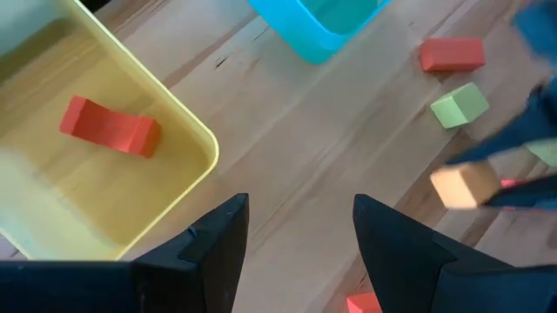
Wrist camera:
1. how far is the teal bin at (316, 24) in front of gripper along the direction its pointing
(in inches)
Around 5.3 in.
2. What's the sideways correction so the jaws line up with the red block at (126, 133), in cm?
Left: 13.0 cm.
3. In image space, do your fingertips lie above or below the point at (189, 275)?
Above.
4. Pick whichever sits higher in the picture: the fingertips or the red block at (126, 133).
The red block at (126, 133).
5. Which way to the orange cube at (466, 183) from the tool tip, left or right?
Right.
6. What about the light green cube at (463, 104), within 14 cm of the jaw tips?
No.
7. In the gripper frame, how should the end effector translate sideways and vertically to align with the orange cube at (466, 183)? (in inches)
Right: 5.3 in and down: 1.5 in.
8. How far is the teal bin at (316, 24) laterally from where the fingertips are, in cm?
Right: 1.6 cm.
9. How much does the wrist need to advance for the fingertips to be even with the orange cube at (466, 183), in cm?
Around 10.2 cm.
